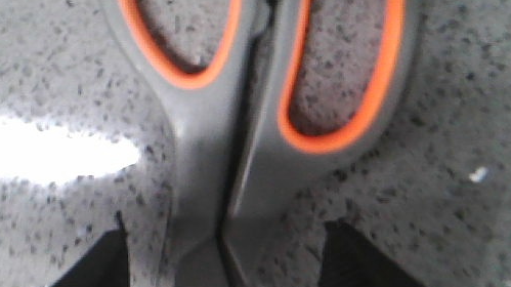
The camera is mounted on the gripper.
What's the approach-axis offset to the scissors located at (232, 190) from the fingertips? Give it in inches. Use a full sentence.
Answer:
Along the tool axis, the scissors located at (232, 190) sits beyond the tool tip by 0.6 inches.
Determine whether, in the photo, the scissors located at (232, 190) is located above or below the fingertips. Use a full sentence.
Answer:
In the photo, the scissors located at (232, 190) is above the fingertips.
